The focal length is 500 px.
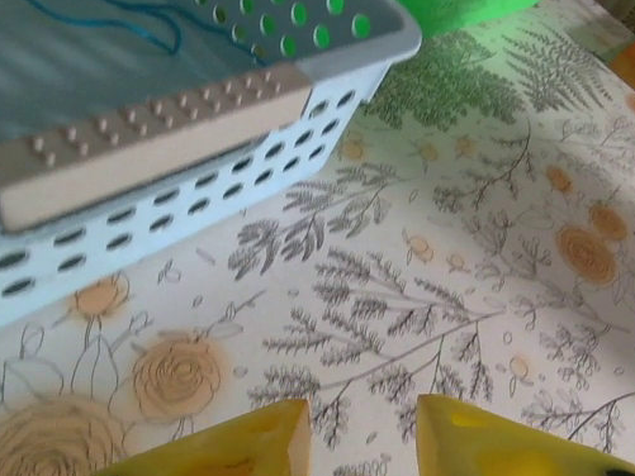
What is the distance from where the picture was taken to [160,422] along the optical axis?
6.05 inches

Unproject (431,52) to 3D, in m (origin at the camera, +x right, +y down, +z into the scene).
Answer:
(0.078, -0.127, 0.332)

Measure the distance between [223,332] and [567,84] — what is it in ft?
1.118

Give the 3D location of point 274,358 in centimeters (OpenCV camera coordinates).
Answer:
(-1.5, 4.3, 17.6)

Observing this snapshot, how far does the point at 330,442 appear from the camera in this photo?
0.541 ft

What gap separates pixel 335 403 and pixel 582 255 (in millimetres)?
172

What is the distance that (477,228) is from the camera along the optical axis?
0.247 metres

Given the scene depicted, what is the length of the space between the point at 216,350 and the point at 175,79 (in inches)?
5.20

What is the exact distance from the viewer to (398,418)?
177 millimetres

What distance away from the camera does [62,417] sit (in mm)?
147

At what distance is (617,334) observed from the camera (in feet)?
0.771

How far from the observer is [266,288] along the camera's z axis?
191mm

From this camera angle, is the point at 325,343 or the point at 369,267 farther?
the point at 369,267

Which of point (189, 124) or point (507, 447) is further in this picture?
point (189, 124)

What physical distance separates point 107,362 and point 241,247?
2.51 inches

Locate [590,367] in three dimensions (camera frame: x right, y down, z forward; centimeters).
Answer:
(12.6, 6.0, 21.7)

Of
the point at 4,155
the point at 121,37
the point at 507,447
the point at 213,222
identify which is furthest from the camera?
the point at 121,37

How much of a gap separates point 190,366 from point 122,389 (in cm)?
2.1

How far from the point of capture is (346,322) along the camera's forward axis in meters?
0.193

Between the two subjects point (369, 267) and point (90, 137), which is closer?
point (90, 137)

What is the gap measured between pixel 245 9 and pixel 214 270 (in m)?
0.124

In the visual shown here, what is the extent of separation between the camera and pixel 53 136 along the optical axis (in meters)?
0.099

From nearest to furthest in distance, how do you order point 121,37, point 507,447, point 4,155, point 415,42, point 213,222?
point 507,447 → point 4,155 → point 415,42 → point 213,222 → point 121,37
